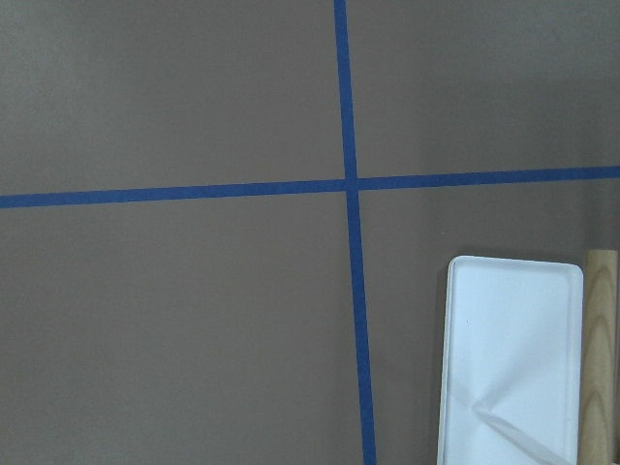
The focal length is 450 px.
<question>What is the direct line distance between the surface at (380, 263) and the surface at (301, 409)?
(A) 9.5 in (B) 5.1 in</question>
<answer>(B)</answer>
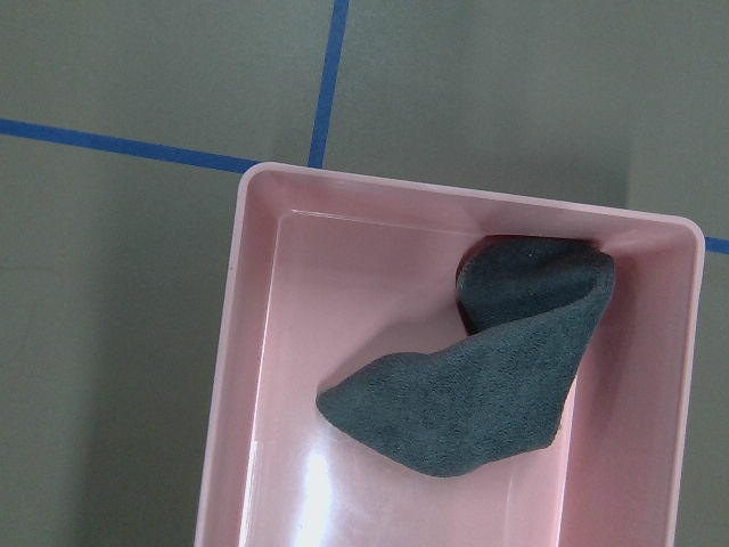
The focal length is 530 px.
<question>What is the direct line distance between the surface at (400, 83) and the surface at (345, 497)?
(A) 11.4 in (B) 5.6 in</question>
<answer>(A)</answer>
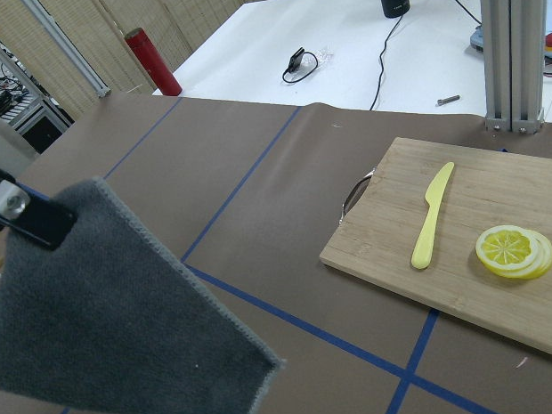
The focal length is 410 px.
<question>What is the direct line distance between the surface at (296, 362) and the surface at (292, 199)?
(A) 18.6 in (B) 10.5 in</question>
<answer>(B)</answer>
